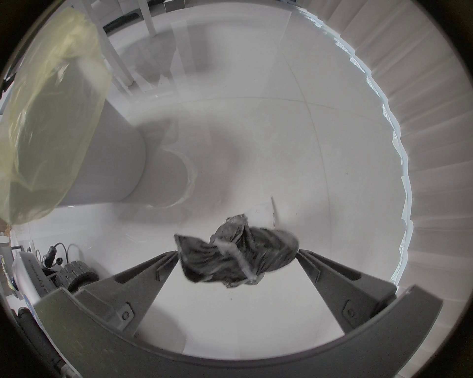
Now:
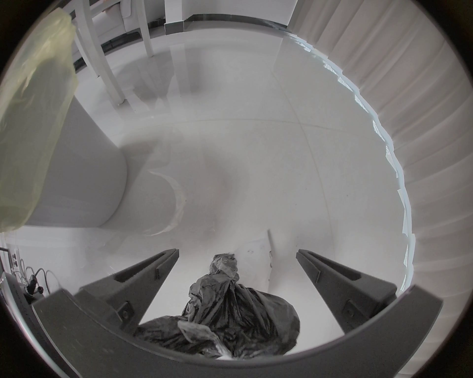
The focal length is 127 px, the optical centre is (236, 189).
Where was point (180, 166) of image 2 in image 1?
[191, 143]
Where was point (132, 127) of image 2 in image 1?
[140, 108]
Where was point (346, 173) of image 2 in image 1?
[348, 153]
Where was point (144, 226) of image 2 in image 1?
[160, 198]
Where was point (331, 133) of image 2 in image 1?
[336, 113]
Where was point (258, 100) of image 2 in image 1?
[263, 78]
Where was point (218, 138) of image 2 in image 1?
[225, 115]
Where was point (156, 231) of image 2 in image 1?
[172, 202]
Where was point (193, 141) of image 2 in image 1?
[202, 119]
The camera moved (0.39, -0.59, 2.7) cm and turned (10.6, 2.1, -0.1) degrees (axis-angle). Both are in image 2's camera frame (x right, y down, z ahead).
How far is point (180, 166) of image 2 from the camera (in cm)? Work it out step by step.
In image 1: (191, 143)
Lens distortion: small
Corrected for the turn = (191, 143) rotated by (-10.6, -2.1, 0.1) degrees = (188, 168)
Disparity in x = 188 - 180 = 8 px, too small to triangulate
Depth ≈ 22.6 cm
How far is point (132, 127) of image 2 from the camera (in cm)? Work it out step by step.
In image 1: (140, 108)
Lens distortion: too large to triangulate
Depth ≈ 23.4 cm
